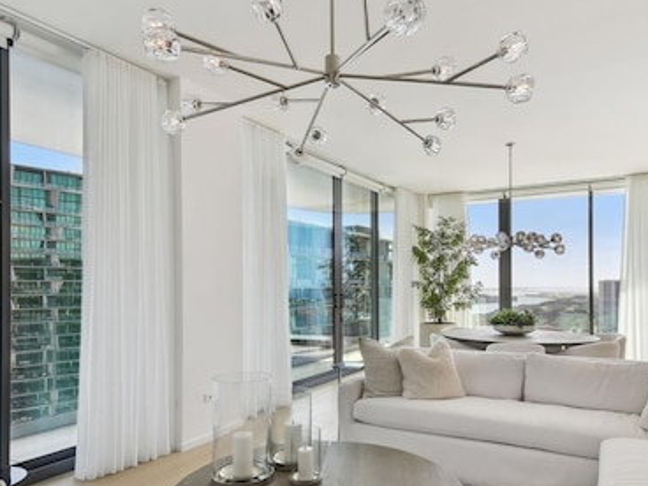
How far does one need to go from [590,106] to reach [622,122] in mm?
667

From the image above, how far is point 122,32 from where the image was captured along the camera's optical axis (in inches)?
128

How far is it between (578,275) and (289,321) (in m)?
4.71

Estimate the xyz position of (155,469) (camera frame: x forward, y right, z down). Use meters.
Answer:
(3.39, -1.15, 1.56)

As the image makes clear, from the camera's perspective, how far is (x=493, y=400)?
3369 millimetres

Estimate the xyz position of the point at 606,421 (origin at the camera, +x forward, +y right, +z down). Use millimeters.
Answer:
(2808, 1665, 1053)

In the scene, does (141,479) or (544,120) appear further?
(544,120)

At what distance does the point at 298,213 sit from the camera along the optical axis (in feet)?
19.2

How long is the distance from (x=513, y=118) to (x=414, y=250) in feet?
10.8

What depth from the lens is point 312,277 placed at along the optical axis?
19.8 feet

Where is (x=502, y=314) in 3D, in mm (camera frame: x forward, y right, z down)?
(5266, 1929, 775)

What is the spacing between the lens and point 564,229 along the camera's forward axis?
300 inches

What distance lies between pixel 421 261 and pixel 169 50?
6322 mm

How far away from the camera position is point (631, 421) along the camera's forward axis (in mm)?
2805

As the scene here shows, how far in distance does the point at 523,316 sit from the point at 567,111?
2015mm

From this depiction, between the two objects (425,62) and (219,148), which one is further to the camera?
(219,148)

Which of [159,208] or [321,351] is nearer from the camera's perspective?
[159,208]

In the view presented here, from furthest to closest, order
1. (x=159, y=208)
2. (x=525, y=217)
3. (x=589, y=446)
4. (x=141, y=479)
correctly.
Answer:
(x=525, y=217)
(x=159, y=208)
(x=141, y=479)
(x=589, y=446)

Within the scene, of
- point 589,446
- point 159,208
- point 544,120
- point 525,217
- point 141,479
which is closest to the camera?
point 589,446

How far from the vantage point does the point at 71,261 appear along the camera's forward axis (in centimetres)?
362

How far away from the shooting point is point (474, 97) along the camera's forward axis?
420 cm

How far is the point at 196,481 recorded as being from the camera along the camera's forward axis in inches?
84.6

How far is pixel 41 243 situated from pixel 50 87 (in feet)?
3.51
